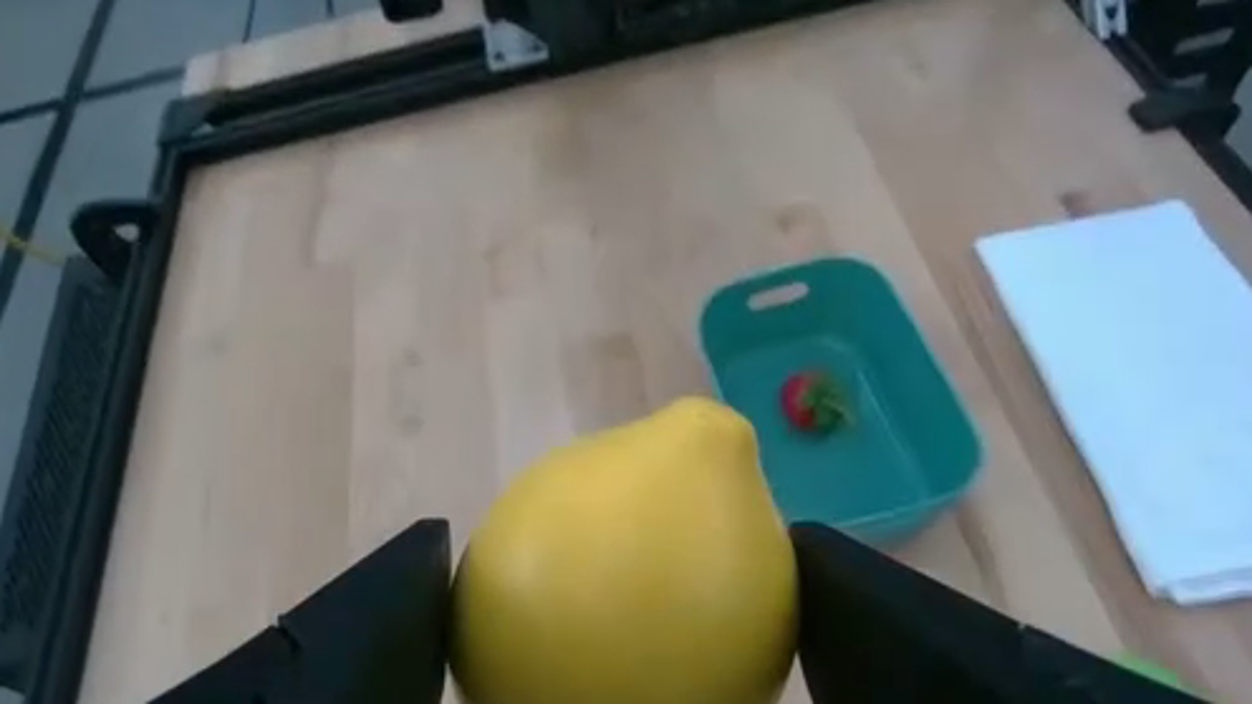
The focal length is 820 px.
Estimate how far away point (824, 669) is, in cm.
9.6
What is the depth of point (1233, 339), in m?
0.43
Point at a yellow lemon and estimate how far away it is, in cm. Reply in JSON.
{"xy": [624, 611], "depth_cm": 8.4}
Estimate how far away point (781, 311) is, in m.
0.47
